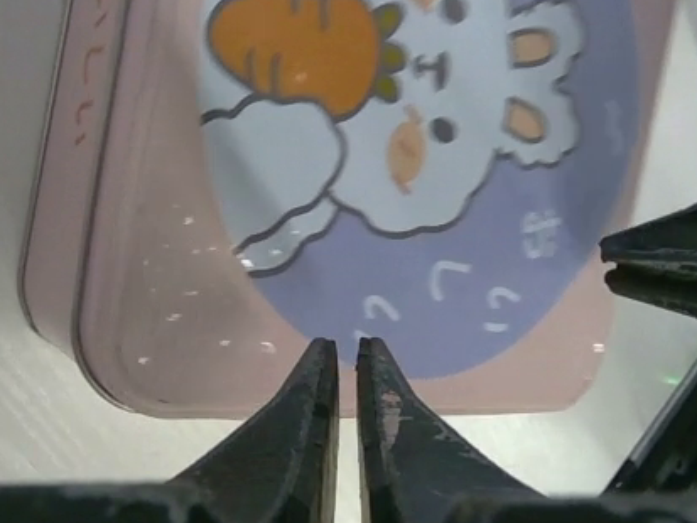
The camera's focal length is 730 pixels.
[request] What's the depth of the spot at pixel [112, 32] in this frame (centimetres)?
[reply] 14.8 centimetres
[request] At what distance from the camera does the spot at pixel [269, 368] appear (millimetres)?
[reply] 174 millimetres
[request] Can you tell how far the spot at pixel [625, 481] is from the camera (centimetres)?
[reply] 39.6 centimetres
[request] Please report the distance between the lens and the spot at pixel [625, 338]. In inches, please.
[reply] 14.8 inches
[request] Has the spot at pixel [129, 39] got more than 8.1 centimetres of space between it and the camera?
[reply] yes
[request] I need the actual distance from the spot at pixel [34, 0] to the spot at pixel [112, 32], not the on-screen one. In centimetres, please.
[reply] 4.8 centimetres
